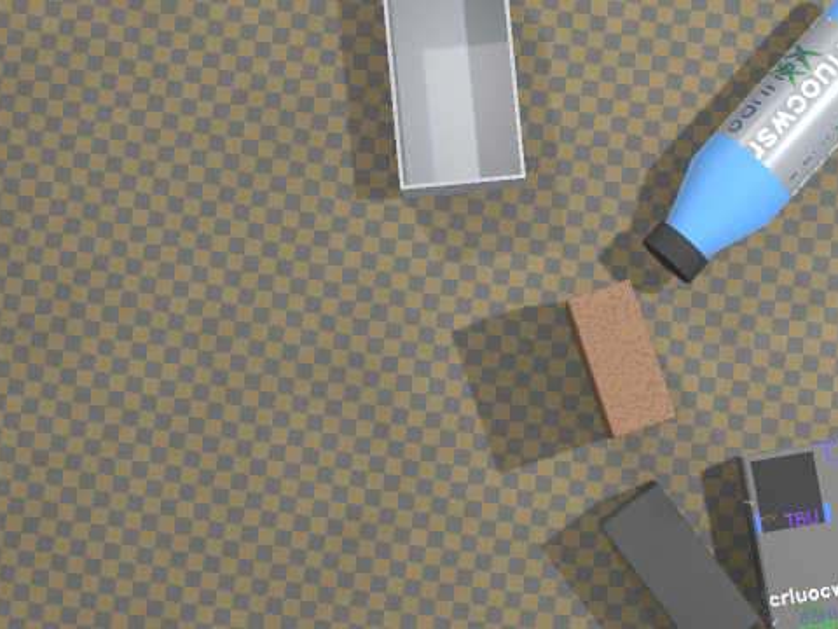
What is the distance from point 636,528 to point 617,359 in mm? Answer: 83 millimetres
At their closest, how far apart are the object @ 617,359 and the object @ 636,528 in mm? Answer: 26 millimetres
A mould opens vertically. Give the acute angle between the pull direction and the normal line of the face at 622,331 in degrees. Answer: 0 deg
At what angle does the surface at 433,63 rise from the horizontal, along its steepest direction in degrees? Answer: 0 deg
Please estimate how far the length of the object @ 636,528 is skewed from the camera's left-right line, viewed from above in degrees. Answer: 53 deg
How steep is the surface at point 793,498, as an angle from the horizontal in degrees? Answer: 0 deg
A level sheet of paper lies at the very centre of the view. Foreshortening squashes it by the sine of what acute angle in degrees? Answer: 84 deg
